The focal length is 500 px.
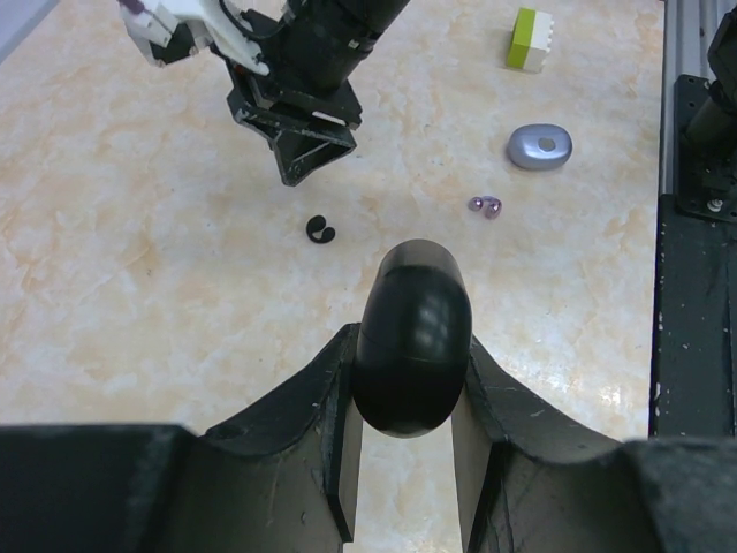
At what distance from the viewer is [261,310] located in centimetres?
42.9

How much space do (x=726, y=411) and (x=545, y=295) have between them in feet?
0.563

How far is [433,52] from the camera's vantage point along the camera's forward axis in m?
0.572

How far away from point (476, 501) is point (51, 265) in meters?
0.472

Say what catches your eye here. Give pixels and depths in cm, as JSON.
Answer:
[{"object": "black charging case", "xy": [412, 305], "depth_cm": 10.2}]

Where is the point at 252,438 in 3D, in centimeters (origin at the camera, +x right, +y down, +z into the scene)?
(-1.6, 2.3, 7.1)

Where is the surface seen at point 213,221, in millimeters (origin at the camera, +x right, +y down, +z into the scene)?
(-141, -50, 468)

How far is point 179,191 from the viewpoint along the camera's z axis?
483 millimetres

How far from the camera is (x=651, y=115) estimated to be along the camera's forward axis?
0.532 m

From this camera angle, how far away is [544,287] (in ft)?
1.436

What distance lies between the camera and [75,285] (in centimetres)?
44.0

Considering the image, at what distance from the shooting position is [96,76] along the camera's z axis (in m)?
0.549

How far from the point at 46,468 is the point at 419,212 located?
1.478ft

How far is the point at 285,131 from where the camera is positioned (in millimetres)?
365

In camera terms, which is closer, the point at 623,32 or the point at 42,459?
the point at 42,459

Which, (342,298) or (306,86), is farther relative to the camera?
(342,298)

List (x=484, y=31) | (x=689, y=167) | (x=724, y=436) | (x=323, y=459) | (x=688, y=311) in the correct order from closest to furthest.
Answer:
1. (x=323, y=459)
2. (x=724, y=436)
3. (x=688, y=311)
4. (x=689, y=167)
5. (x=484, y=31)

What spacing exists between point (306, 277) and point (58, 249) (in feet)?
0.723
